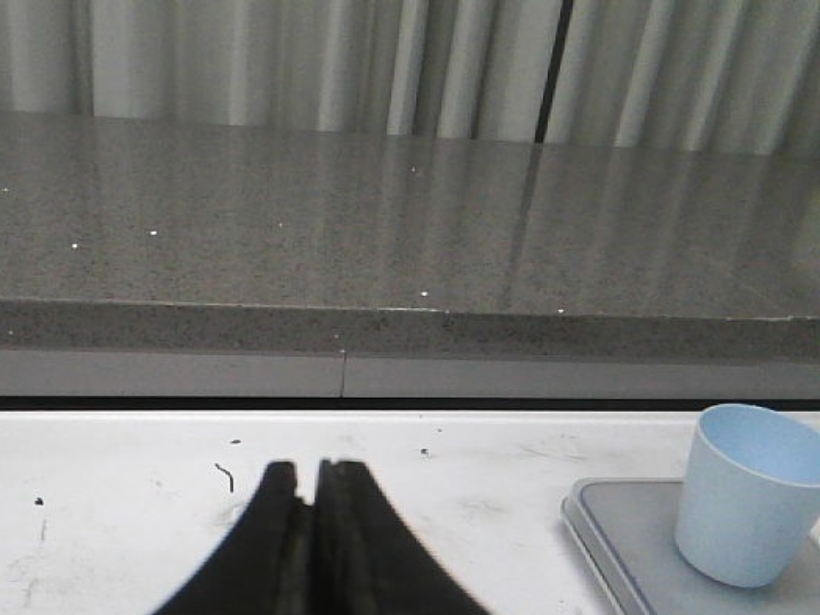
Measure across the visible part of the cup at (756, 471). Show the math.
Physical size: about 10.0 cm
Opposite edges: (733, 583), (770, 410)
Size in pixels = sqrt((770 - 733)^2 + (583 - 410)^2) = 177 px
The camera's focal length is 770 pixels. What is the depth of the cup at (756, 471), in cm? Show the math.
Depth = focal length * physical size / size in pixels = 770 * 10.0 / 177 = 43.5 cm
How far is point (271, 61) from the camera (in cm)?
110.3
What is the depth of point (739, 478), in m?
0.397
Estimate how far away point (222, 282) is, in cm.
61.6
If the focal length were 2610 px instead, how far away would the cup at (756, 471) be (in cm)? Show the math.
Depth = focal length * physical size / size in pixels = 2610 * 10.0 / 177 = 147.5 cm
